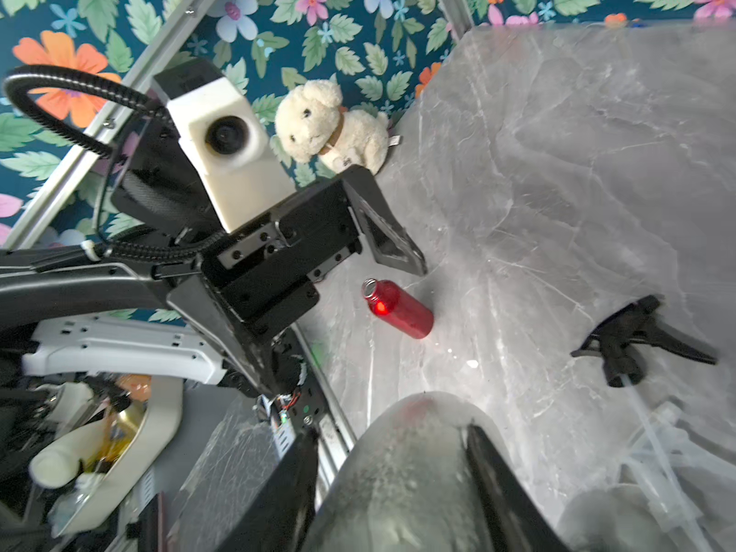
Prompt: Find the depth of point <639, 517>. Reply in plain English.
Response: Point <639, 517> sits 10.1in from the camera.

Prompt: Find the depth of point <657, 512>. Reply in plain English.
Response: Point <657, 512> sits 9.9in from the camera.

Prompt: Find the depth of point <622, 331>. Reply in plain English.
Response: Point <622, 331> sits 11.8in from the camera.

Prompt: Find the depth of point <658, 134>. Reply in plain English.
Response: Point <658, 134> sits 14.4in from the camera.

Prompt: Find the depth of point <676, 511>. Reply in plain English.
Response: Point <676, 511> sits 9.6in from the camera.

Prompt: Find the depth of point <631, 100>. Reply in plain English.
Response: Point <631, 100> sits 15.8in from the camera.

